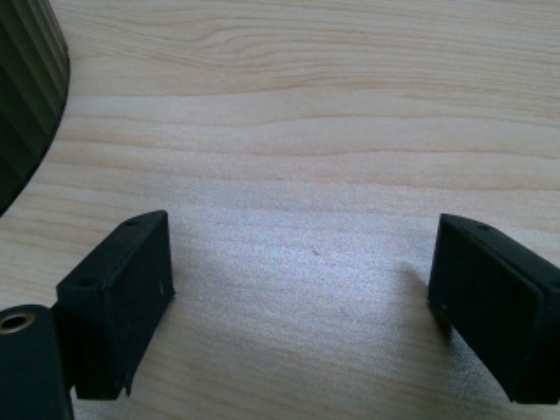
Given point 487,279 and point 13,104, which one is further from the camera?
point 13,104

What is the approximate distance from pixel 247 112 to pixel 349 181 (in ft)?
0.145

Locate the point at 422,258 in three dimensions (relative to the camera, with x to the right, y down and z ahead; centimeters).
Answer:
(4.1, 1.4, 11.1)

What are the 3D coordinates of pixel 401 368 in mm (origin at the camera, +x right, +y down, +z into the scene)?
(30, 40, 96)

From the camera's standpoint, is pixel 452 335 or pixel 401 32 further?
pixel 401 32

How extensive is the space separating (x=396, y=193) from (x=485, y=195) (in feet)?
0.094

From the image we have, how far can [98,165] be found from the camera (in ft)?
0.402

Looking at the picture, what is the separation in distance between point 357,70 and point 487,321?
0.107m

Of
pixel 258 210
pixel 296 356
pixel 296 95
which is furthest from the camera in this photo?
pixel 296 95

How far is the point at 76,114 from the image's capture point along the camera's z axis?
0.133 metres

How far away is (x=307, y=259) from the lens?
10.9 cm

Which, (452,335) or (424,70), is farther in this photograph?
(424,70)

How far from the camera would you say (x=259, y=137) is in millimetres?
130

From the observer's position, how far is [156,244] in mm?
80

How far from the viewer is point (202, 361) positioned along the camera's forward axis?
3.71 inches

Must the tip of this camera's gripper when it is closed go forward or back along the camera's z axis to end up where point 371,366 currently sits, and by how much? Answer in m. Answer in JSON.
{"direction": "back", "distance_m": 0.017}

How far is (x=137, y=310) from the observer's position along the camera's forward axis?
0.234 ft

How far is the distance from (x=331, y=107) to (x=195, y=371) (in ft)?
0.321

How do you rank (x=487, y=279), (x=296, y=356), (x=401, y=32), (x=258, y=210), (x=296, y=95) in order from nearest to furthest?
(x=487, y=279), (x=296, y=356), (x=258, y=210), (x=296, y=95), (x=401, y=32)

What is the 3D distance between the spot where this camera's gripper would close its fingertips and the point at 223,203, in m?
0.025

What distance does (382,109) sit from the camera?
5.47 inches

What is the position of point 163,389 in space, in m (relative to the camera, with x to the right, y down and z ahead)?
(-0.028, 0.043, 0.091)

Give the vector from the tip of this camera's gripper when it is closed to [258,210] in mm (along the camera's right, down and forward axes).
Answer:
(-12, -6, 4)

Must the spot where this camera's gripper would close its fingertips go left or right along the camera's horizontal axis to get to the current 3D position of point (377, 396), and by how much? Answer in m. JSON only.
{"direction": "right", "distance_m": 0.018}

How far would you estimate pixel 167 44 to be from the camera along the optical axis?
153 mm

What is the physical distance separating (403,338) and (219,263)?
0.174ft

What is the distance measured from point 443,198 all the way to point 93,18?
0.518 ft
